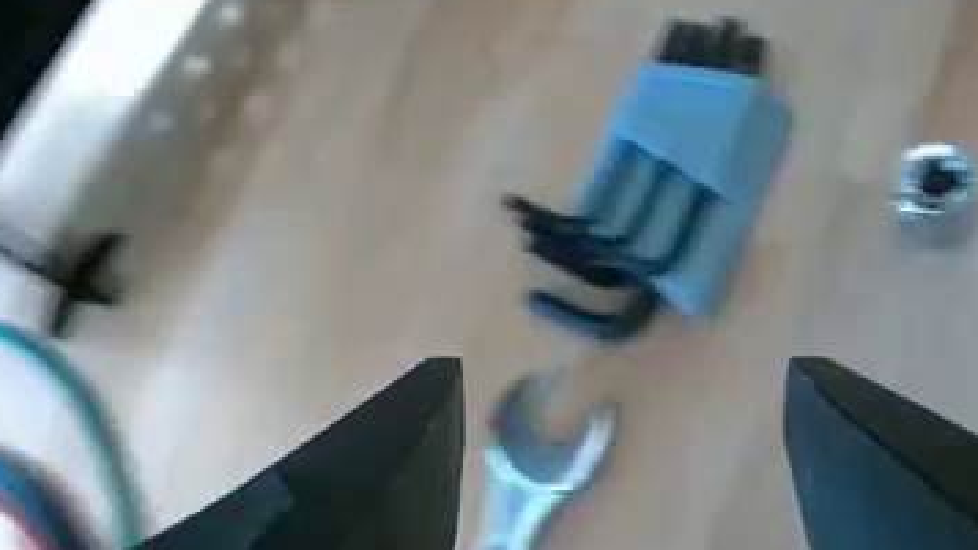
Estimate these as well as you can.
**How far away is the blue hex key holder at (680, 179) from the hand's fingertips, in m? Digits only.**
0.104

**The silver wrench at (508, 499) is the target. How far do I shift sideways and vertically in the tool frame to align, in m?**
left: 0.022, then down: 0.070

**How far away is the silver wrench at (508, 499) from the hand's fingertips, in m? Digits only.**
0.106

